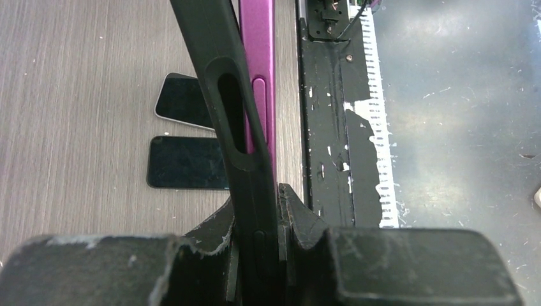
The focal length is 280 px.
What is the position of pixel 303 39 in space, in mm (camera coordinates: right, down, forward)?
(54, -184, 443)

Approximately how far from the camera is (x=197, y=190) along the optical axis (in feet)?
1.22

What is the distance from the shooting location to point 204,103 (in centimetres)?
38.9

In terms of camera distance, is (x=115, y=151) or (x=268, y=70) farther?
(x=115, y=151)

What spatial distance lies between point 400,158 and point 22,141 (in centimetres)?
52.6

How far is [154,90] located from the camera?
0.39m

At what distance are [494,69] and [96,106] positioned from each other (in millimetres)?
649

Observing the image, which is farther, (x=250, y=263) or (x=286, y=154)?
(x=286, y=154)

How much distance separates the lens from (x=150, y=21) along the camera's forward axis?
41.3 cm

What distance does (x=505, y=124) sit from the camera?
0.46 meters

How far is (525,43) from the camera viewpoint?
0.50 metres

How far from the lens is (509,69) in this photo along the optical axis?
48.6 centimetres

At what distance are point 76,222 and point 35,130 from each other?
0.14m

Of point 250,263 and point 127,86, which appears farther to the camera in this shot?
point 127,86

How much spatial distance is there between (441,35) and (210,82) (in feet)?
1.83

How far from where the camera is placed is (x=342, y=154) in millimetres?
411

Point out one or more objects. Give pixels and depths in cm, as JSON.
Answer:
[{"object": "black phone case", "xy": [211, 51], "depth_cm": 6.3}]

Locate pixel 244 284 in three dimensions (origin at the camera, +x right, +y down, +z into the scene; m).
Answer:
(-0.008, 0.039, 0.082)
